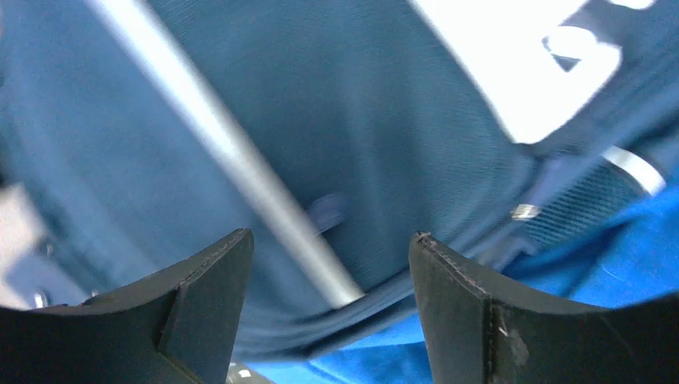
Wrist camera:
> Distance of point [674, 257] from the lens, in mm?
The camera is 214 millimetres from point [674, 257].
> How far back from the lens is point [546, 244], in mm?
241 millimetres from the camera.
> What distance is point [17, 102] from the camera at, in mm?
The camera is 231 millimetres from point [17, 102].
